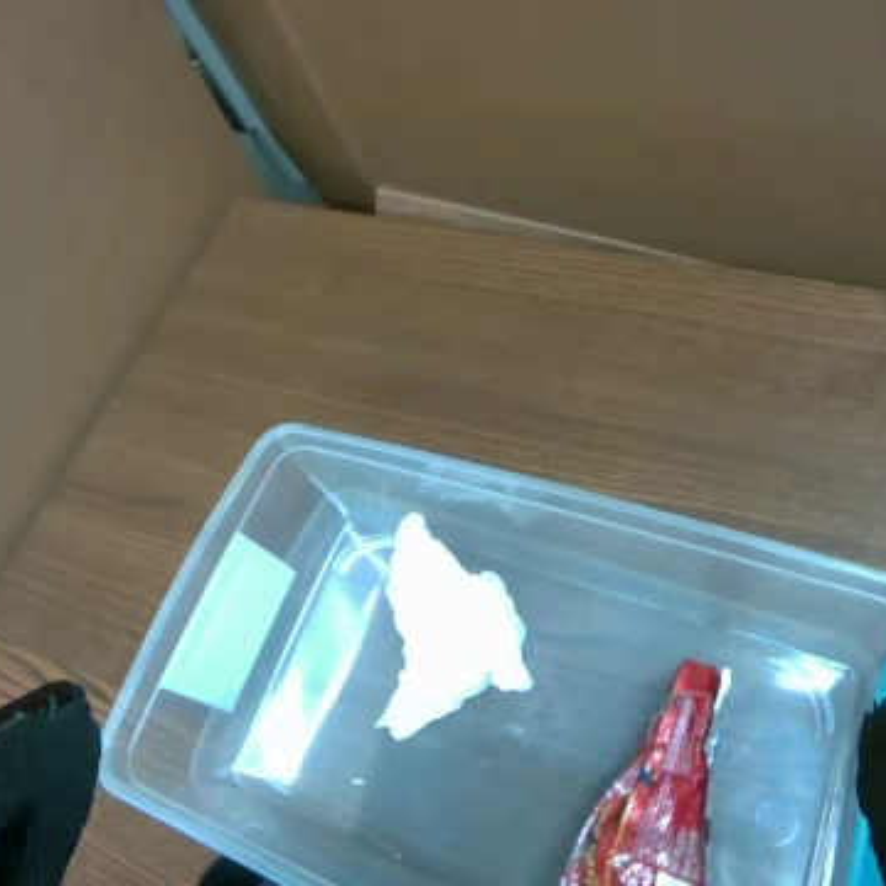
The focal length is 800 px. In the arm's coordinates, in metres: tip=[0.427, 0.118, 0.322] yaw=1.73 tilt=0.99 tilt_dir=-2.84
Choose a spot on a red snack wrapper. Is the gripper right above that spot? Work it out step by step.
Red snack wrapper: pixel (641, 847)
Going straight down, the gripper lands at: (619, 852)
Offset right in the picture ≈ 0.009 m
Offset up in the picture ≈ 0.002 m
Picture right, in the arm's axes = (cos(yaw), sin(yaw)) = (cos(1.73), sin(1.73)) = (-0.159, 0.987)
Picture up, in the arm's axes = (-sin(yaw), cos(yaw)) = (-0.987, -0.159)
Move = offset right × picture right + offset up × picture up = 0.009 × (-0.159, 0.987) + 0.002 × (-0.987, -0.159) = (-0.003, 0.009) m
Target = tip + move = (0.427, 0.118) + (-0.003, 0.009) = (0.424, 0.127) m
Length of the move = √((-0.003)² + 0.009²) = 0.009 m
Lined up (within 0.02 m)? 0.009 < 0.02, so yes
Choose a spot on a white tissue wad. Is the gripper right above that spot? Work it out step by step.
White tissue wad: pixel (456, 616)
Going straight down, the gripper lands at: (619, 852)
Offset right in the picture ≈ -0.070 m
Offset up in the picture ≈ 0.103 m
Picture right, in the arm's axes = (cos(yaw), sin(yaw)) = (cos(1.73), sin(1.73)) = (-0.159, 0.987)
Picture up, in the arm's axes = (-sin(yaw), cos(yaw)) = (-0.987, -0.159)
Move = offset right × picture right + offset up × picture up = -0.070 × (-0.159, 0.987) + 0.103 × (-0.987, -0.159) = (-0.091, -0.085) m
Target = tip + move = (0.427, 0.118) + (-0.091, -0.085) = (0.336, 0.033) m
Length of the move = √((-0.091)² + (-0.085)²) = 0.125 m
Lined up (within 0.02 m)? 0.125 ≥ 0.02, so no
